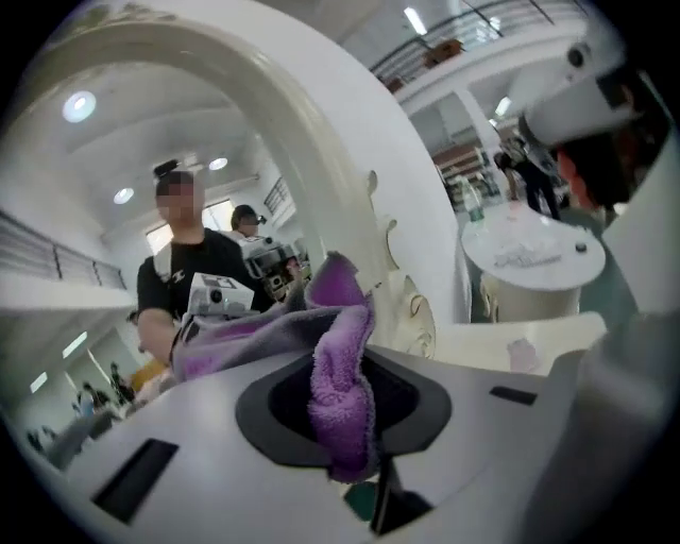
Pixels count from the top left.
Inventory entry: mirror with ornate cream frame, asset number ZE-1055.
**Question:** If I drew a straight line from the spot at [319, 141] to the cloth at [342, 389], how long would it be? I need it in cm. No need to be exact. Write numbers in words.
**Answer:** Eighteen centimetres.

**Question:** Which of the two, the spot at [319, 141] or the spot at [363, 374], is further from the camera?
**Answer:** The spot at [319, 141].

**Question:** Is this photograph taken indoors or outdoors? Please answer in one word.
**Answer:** Indoors

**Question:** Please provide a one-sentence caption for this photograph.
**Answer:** A gripper holds a piece of fabric in front of an ornate framed mirror that reflects people in a large room.

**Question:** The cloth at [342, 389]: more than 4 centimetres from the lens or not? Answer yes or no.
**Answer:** Yes.

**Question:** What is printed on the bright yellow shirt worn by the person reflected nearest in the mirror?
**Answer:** The shirt worn by that person is black rather than bright yellow, with a light-coloured mark on the chest.

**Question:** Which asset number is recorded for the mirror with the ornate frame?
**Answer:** Asset number ZE-1055

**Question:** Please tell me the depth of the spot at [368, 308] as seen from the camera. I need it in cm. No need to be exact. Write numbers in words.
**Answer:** Ten centimetres.

